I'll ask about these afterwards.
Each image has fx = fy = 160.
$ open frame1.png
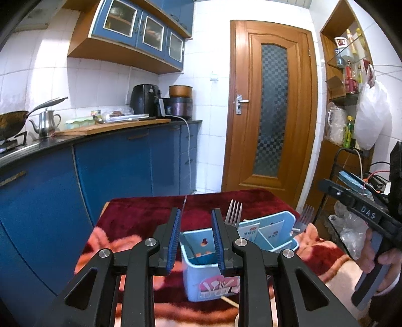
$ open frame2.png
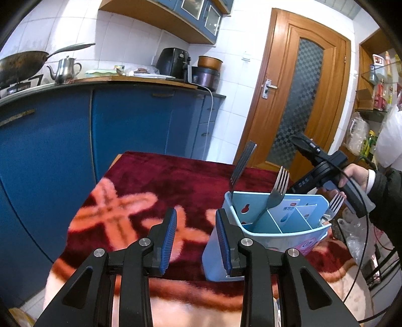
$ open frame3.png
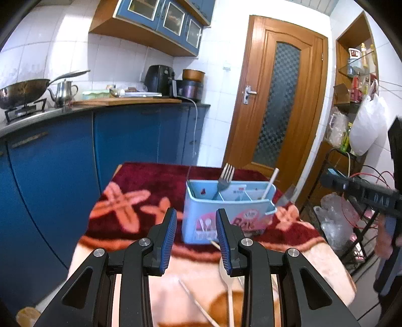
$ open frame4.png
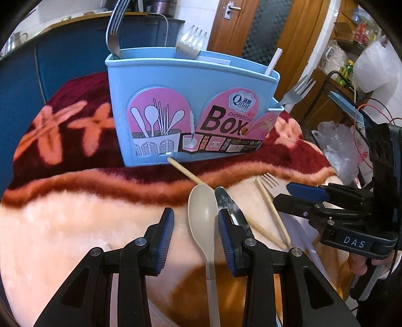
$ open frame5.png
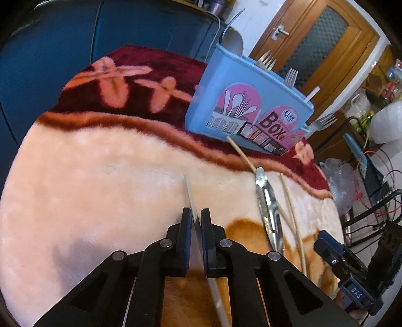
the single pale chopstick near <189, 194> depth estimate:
0.14 m
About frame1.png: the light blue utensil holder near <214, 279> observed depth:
0.15 m
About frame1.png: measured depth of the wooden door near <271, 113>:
1.19 m
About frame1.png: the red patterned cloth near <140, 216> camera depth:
0.36 m
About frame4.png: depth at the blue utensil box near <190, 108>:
0.11 m
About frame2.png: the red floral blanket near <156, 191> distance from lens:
0.29 m
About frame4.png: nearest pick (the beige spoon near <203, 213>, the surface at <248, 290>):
the surface at <248, 290>
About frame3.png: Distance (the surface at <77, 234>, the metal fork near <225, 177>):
0.74 m
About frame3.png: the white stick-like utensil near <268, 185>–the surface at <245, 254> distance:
0.28 m
